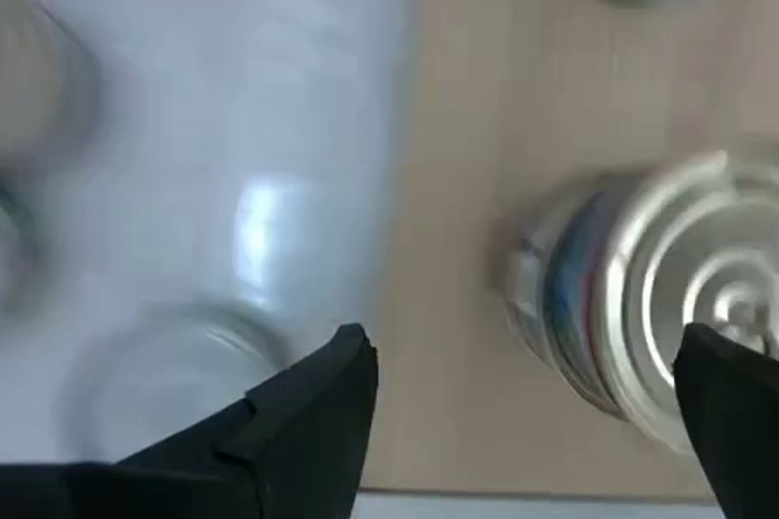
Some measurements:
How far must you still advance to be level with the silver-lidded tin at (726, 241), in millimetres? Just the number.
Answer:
35
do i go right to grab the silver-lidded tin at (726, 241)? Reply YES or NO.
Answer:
YES
